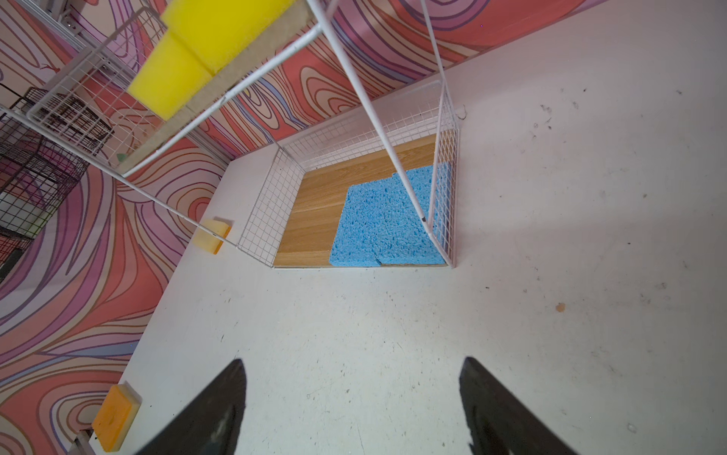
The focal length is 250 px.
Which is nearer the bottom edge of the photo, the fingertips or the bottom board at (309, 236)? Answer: the fingertips
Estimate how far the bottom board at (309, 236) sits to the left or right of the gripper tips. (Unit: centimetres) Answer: 6.1 centimetres to the left
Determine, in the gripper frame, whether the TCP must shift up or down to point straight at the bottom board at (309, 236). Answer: down
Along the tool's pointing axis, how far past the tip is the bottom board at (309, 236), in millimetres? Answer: 307 millimetres
